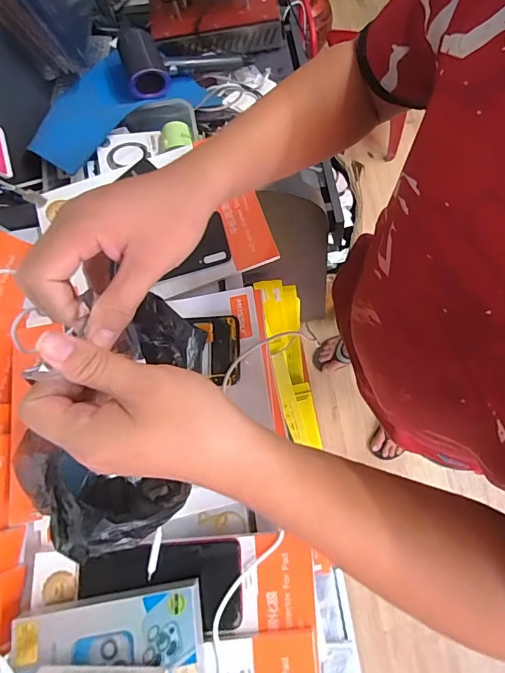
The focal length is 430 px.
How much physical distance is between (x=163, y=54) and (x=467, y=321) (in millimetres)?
842

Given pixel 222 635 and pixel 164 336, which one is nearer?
pixel 164 336

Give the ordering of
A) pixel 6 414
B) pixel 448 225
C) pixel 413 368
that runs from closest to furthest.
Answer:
1. pixel 448 225
2. pixel 413 368
3. pixel 6 414

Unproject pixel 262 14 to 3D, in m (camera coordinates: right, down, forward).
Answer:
(0.021, -0.673, 0.779)

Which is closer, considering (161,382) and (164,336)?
(161,382)

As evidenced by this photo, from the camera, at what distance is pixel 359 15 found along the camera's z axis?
170.6 centimetres

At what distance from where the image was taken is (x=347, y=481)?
11.99 inches

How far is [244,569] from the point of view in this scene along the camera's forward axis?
458mm

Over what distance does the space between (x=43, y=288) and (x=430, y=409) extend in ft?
0.957

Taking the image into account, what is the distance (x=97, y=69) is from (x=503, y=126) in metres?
0.844

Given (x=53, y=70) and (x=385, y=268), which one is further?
(x=53, y=70)

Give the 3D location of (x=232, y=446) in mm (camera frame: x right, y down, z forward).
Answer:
(-9, 60, 280)

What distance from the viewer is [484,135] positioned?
0.684 ft

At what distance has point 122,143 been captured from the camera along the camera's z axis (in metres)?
0.686

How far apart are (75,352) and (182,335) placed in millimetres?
160

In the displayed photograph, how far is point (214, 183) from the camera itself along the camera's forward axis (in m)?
0.310

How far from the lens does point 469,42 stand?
211 mm

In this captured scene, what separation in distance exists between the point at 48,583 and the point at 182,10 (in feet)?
3.017

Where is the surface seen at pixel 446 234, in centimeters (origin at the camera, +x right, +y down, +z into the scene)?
(12.7, -6.9, 25.5)

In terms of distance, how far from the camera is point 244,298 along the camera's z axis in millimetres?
483

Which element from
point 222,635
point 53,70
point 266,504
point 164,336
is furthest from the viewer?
point 53,70

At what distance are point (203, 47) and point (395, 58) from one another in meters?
0.651

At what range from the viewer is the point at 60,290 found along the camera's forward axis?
0.935 feet
